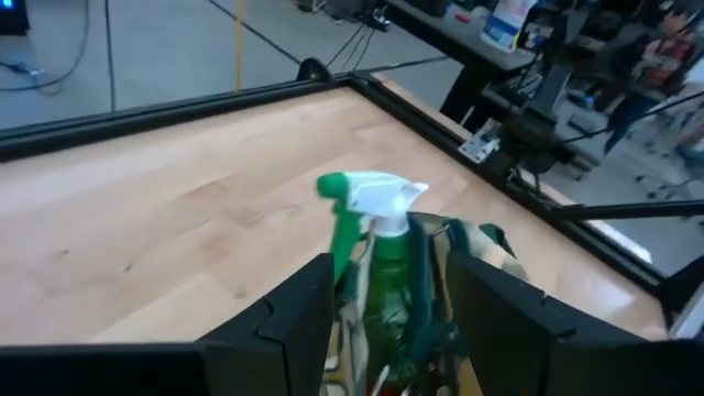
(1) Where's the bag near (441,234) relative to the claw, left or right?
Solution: right
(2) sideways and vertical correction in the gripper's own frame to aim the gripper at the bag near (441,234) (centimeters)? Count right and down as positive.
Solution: 4.8, 4.7
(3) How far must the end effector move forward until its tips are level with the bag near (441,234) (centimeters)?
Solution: 12.0
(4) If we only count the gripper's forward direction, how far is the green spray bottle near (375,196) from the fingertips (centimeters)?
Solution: 10.9
